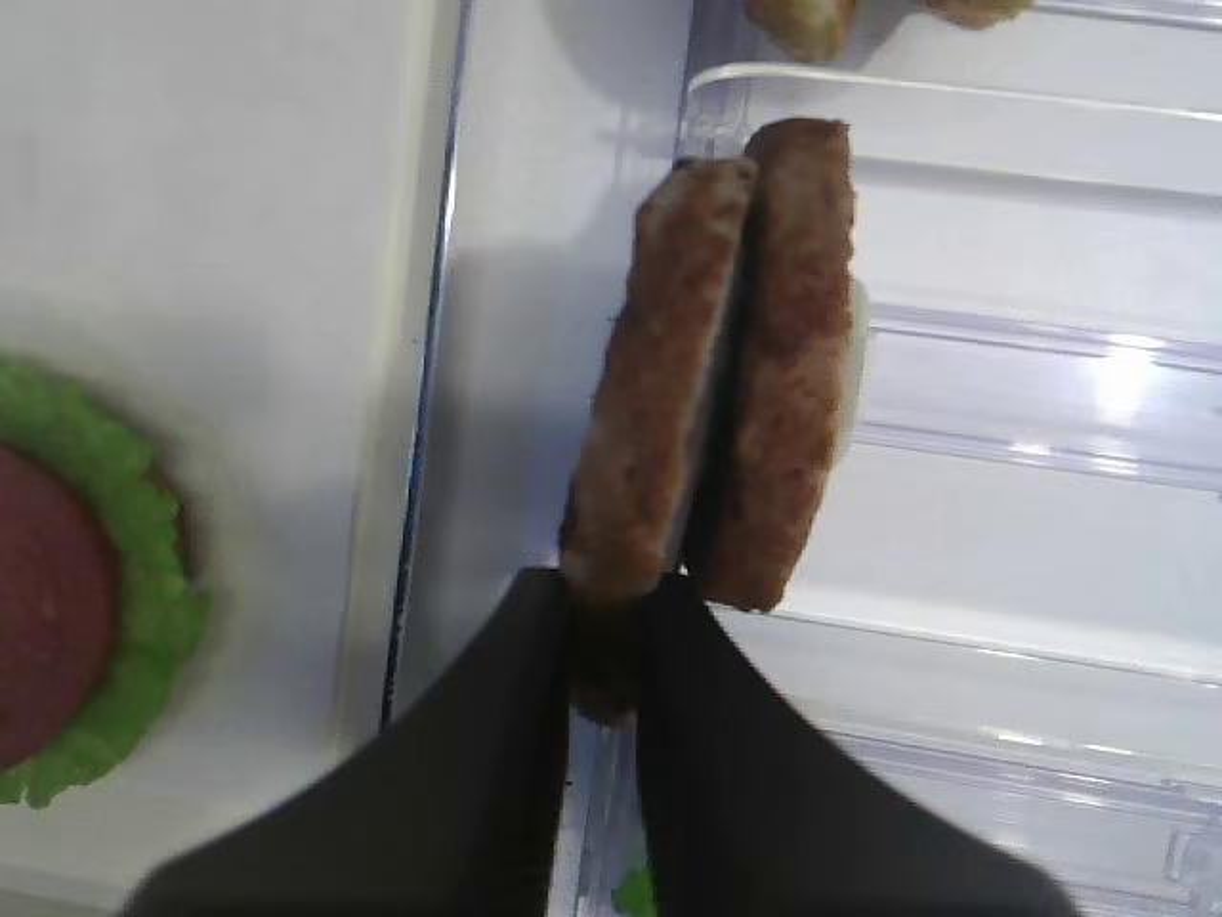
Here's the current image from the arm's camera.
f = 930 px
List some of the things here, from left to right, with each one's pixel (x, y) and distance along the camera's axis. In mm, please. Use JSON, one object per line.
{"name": "green lettuce leaf", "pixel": [42, 415], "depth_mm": 228}
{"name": "red meat slice", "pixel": [60, 575], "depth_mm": 224}
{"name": "white tray", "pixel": [220, 218], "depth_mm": 238}
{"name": "clear plastic container", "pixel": [1005, 602], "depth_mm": 236}

